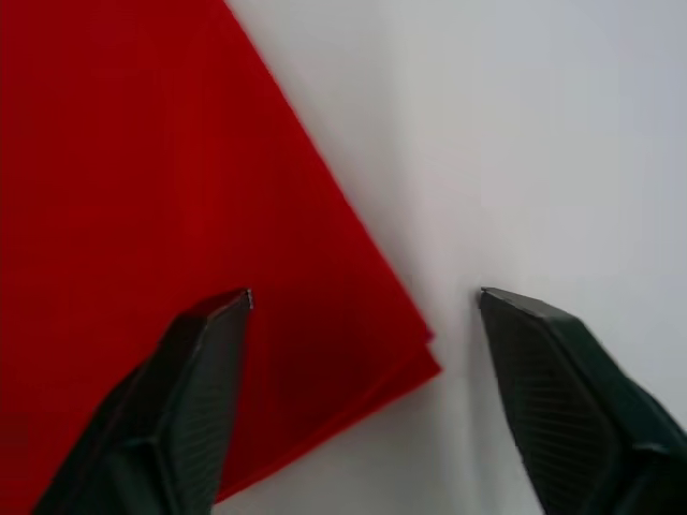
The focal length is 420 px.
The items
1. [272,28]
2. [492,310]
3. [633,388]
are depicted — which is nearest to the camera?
[633,388]

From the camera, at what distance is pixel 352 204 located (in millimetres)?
109

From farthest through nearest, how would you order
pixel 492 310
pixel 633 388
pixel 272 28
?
pixel 272 28 → pixel 492 310 → pixel 633 388

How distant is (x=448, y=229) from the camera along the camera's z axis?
4.17 inches

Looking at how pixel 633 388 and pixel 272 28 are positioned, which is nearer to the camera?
pixel 633 388

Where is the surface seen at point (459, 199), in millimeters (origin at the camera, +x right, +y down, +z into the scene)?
(30, -14, 108)

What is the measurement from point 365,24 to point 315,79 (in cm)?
2.3

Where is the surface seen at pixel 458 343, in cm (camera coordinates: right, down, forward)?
(2.7, 2.1, 9.8)

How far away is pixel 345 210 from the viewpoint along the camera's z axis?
4.25 inches

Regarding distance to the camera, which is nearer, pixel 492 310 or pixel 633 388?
pixel 633 388

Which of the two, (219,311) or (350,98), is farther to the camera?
(350,98)

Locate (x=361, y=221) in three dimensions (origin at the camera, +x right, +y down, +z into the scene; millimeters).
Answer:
(5, -8, 107)

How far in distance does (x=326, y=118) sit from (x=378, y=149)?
0.055ft

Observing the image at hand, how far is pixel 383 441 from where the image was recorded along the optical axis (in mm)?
94

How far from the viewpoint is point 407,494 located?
92 mm

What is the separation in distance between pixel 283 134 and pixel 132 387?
7.7cm

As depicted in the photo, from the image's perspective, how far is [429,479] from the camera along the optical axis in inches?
3.67

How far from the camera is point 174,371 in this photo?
6.2 cm

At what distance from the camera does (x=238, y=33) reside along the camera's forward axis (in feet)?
0.410

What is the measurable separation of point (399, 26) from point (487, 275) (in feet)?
0.247

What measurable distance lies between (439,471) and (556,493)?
0.030 meters

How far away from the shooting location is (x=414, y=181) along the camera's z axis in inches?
4.31
